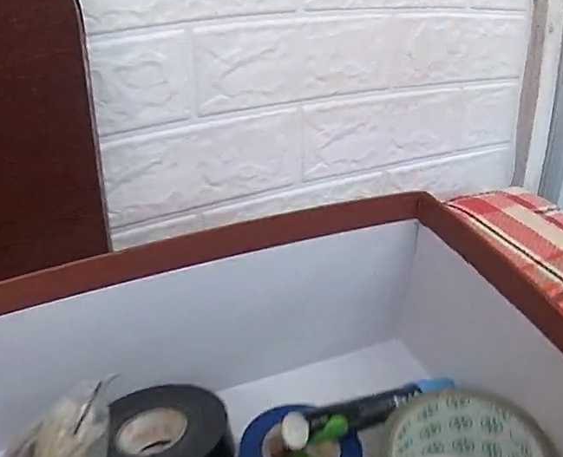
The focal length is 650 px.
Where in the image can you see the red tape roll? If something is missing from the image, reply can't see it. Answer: can't see it
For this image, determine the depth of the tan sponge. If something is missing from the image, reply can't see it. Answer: can't see it
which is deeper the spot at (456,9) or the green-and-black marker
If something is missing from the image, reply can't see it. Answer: the spot at (456,9)
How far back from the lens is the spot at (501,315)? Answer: approximately 29.4 centimeters
